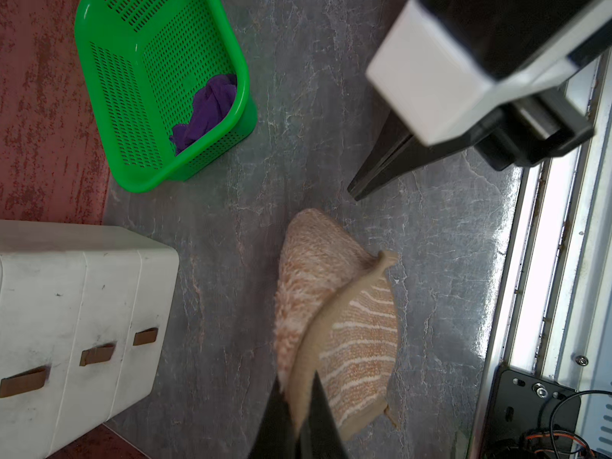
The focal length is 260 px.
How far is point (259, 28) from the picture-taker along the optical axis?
43.4 centimetres

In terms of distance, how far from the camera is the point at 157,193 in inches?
19.43

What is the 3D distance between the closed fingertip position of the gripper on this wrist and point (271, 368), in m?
0.34

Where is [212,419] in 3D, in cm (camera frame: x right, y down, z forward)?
(-15.8, 29.9, 43.0)

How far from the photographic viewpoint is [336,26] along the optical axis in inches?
15.32

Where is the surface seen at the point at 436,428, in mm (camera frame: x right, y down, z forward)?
(160, 230, 325)

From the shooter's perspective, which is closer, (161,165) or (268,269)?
(268,269)

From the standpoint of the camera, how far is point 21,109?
41.7cm

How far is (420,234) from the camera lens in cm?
33.9

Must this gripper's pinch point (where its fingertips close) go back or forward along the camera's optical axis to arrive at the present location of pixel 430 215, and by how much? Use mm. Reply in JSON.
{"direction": "forward", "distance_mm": 241}

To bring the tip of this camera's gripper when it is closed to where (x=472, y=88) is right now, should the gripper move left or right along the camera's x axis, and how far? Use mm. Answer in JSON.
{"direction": "right", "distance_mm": 51}

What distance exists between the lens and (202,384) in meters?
0.44

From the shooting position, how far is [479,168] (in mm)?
321

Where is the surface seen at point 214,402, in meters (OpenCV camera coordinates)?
(-0.155, 0.274, 0.431)

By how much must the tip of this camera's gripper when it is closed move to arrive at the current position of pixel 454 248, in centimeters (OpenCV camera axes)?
(18.7, -2.8, 23.1)

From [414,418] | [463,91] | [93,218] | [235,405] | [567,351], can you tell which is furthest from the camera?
[93,218]

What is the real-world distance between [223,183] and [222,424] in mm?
378

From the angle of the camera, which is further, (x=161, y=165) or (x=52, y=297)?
(x=161, y=165)

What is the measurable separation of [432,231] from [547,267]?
121 mm

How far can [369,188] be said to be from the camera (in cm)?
18.6

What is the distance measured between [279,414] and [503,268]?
339 mm

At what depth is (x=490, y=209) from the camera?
31.6 centimetres

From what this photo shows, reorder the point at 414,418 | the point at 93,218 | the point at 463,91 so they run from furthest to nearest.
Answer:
the point at 93,218, the point at 414,418, the point at 463,91

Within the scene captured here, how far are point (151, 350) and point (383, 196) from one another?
46.3 cm

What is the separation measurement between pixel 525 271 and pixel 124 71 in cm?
71.5

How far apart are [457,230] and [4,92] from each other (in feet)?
2.33

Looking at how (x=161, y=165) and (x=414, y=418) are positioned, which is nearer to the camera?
(x=414, y=418)
